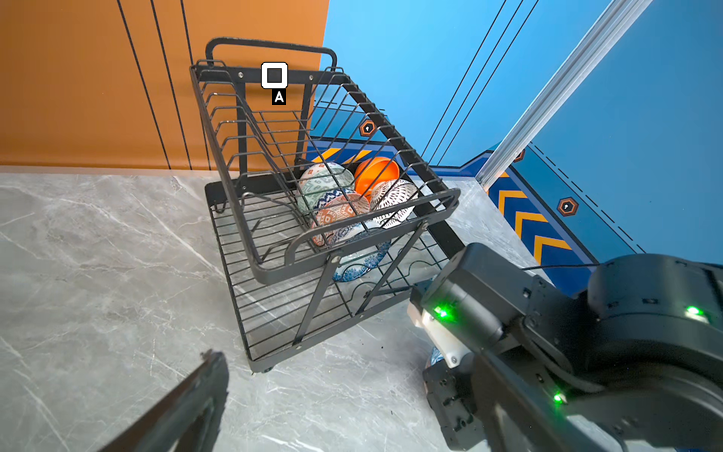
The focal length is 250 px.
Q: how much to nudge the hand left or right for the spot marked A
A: 0.099 m left
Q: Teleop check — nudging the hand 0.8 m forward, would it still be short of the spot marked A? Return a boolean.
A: false
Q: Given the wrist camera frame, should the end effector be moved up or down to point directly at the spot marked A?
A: up
